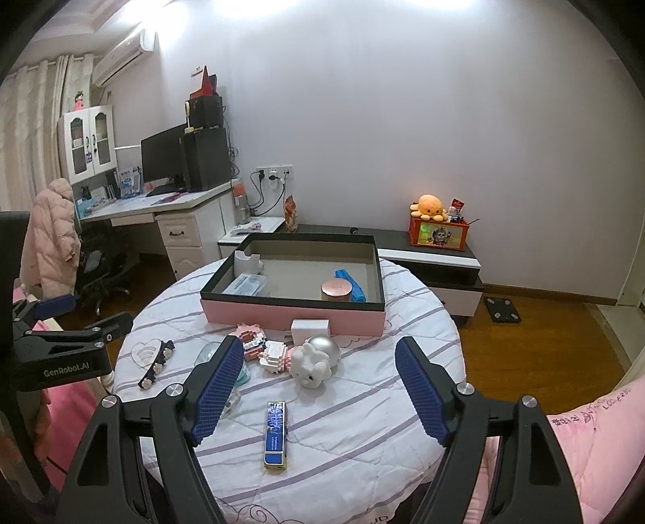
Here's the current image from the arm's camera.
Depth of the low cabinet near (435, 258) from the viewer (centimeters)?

~118.6 centimeters

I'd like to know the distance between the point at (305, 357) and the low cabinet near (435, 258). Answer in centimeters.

~112.2 centimeters

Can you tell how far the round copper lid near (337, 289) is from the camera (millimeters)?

~359 millimeters

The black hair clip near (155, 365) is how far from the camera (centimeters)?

~28.3 centimeters

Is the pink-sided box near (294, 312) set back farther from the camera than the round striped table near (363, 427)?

Yes

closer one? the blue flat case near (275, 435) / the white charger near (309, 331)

The blue flat case

